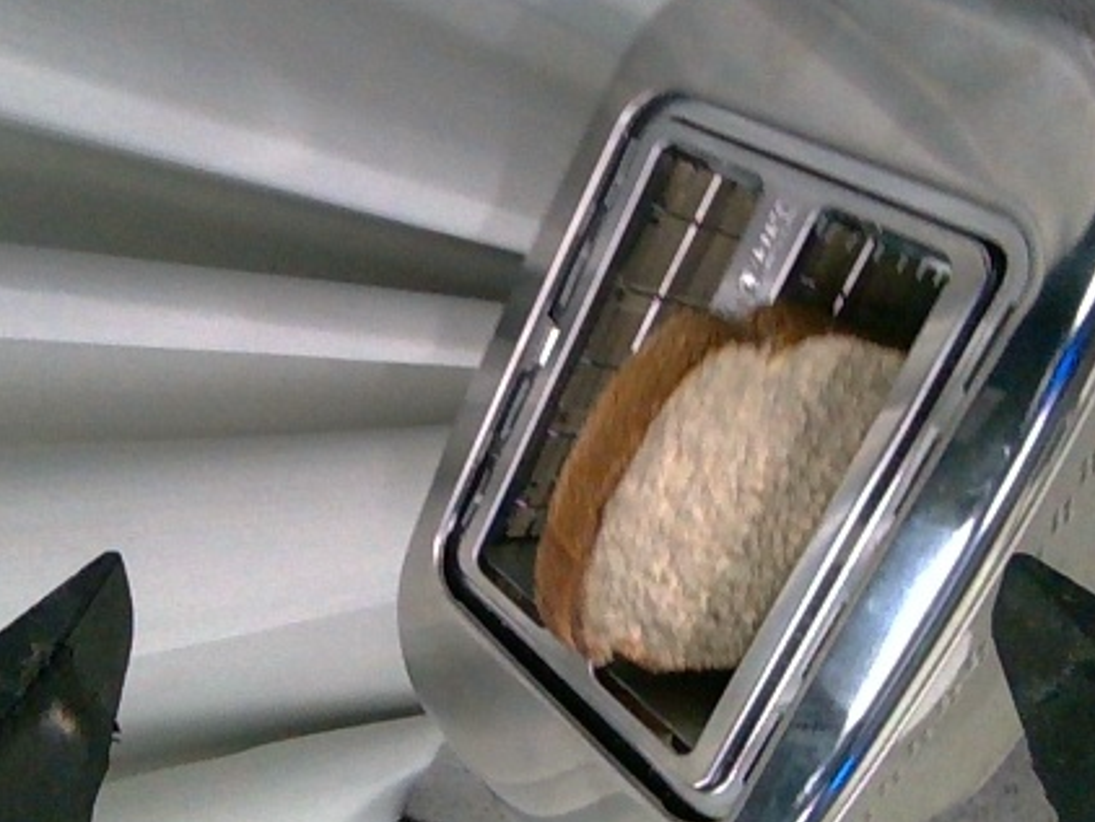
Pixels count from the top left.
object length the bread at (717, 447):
9.9 centimeters.
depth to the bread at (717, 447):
24.4 centimeters.
